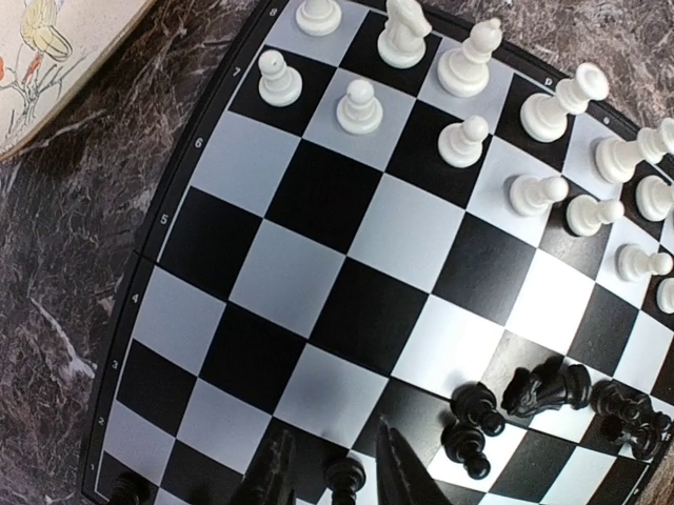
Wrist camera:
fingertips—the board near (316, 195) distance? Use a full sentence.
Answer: Right now, the board near (316, 195) is 80 millimetres from the gripper tips.
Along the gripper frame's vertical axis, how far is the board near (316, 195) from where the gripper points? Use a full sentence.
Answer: The up/down move of the end effector in its own frame that lines it up with the board near (316, 195) is 55 millimetres up.
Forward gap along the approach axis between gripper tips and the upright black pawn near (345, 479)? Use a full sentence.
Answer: In the pointing direction, the distance still to close between the jaws and the upright black pawn near (345, 479) is 8 millimetres.
